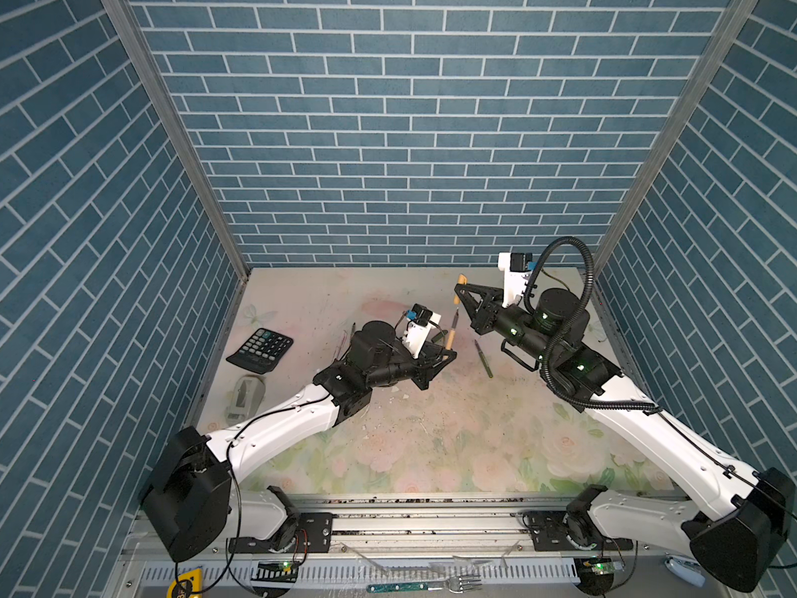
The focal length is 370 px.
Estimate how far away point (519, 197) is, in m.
1.056
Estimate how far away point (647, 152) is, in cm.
95.7
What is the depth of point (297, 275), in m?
1.229
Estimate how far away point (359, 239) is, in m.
1.171
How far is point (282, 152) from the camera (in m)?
0.953
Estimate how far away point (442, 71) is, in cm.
80.5
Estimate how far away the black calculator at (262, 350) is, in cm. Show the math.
Real span ~ 13.1 cm
Edge pixels: (245, 368), (280, 333)
Span in the image = sqrt((280 - 245)**2 + (368 - 333)**2) = 49 px
Distance from the camera = focal length * real span / span in the image = 370 * 13.1 / 49 = 98.9 cm
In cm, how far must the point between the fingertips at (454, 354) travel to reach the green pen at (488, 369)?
29.6
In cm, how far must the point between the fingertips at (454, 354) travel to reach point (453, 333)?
5.0
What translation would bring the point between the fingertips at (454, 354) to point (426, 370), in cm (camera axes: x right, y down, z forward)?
-6.1, 1.7, -8.1
